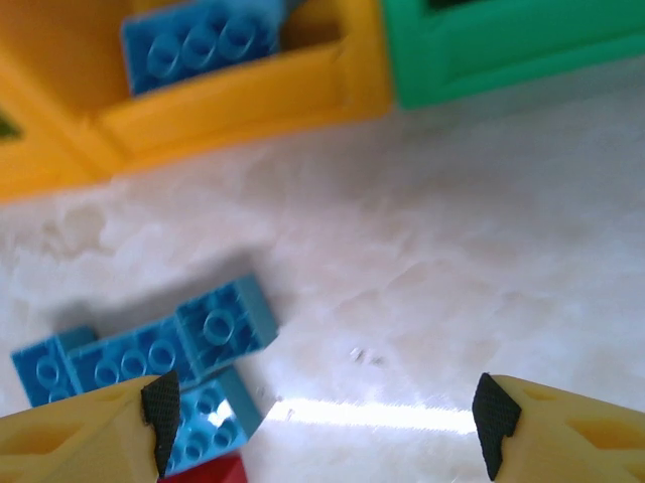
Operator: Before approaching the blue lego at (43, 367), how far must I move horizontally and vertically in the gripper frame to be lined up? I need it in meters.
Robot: left 0.136 meters, then down 0.065 meters
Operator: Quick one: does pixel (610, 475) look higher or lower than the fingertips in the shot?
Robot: lower
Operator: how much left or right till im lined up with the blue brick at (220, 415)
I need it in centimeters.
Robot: left 4.6 centimeters
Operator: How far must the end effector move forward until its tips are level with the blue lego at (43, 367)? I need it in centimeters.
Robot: around 7.8 centimeters
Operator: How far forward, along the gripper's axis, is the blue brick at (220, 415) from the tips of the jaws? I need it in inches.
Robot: around 2.2 inches
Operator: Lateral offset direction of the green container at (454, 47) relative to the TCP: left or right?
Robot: right
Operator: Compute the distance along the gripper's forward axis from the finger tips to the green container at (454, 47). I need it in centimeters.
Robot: around 6.4 centimeters
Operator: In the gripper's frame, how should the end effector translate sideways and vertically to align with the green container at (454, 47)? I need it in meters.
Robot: right 0.039 meters, then up 0.075 meters
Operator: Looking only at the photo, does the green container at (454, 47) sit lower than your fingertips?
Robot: no
